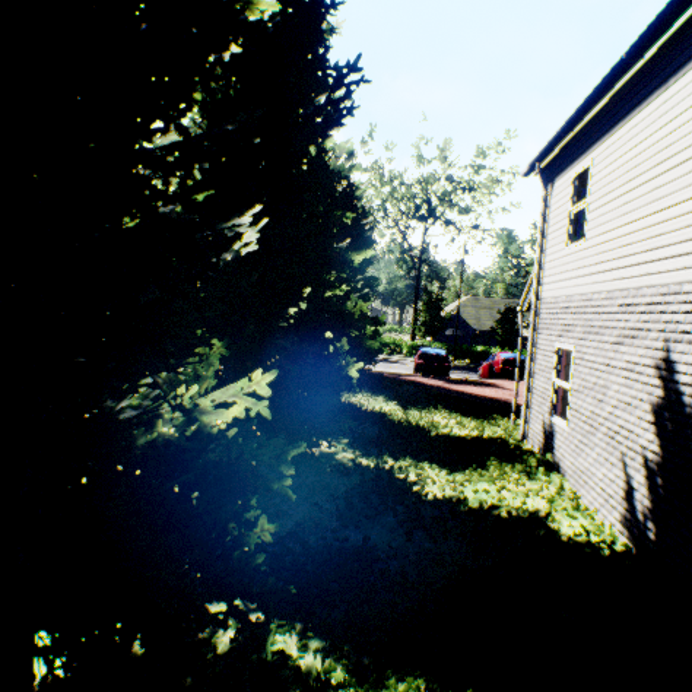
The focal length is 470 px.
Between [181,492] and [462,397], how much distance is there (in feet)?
42.5

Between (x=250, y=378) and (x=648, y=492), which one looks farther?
(x=250, y=378)

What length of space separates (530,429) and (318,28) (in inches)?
388

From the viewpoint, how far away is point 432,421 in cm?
1376

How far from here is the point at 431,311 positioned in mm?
44469

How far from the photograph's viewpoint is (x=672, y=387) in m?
5.56

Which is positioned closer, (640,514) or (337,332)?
(640,514)

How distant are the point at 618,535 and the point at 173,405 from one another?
243 inches

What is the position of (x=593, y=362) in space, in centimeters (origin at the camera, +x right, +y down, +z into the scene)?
(413, 26, 780)

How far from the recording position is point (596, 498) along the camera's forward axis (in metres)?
7.39

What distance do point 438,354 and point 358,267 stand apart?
7218 mm

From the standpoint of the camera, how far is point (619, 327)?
22.8 feet

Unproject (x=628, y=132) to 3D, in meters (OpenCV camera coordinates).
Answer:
(4.41, -3.36, 7.04)

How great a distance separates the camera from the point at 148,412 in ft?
15.6

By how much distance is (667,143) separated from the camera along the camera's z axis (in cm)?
593

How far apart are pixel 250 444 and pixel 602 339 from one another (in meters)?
6.30

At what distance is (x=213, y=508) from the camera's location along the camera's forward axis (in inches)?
141

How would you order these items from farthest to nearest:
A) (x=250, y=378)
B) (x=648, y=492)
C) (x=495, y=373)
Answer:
1. (x=495, y=373)
2. (x=250, y=378)
3. (x=648, y=492)

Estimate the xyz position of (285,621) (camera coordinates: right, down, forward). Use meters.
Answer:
(-0.70, 3.14, 5.62)

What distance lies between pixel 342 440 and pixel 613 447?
21.8ft

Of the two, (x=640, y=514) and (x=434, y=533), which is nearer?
(x=640, y=514)

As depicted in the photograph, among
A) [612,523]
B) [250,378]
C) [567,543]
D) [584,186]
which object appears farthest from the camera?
[584,186]

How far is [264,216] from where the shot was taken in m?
10.2
